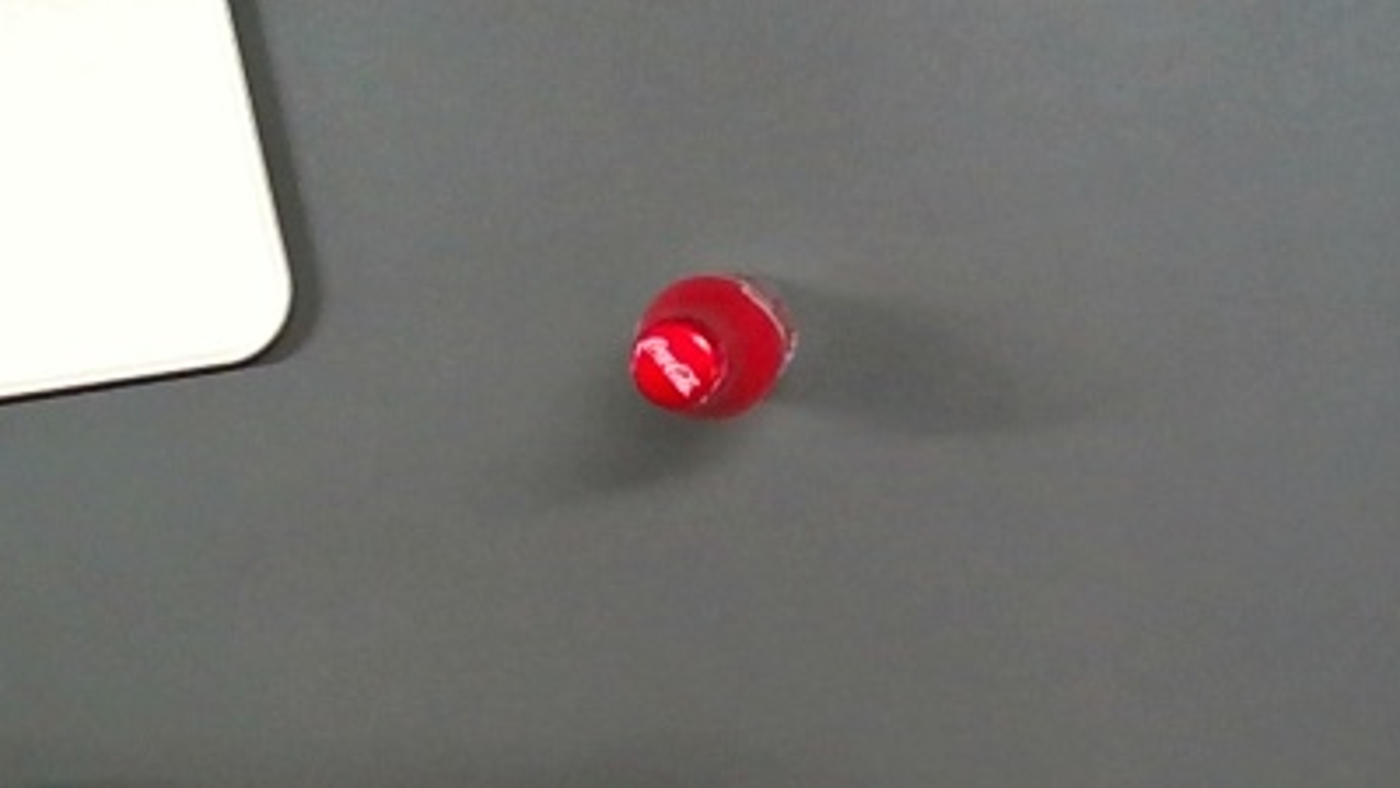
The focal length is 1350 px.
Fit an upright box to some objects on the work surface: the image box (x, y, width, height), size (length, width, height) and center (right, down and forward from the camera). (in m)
1. red bottle: [630, 273, 164, 144], [0.046, 0.040, 0.190], [0.012, -0.021, 0.518] m

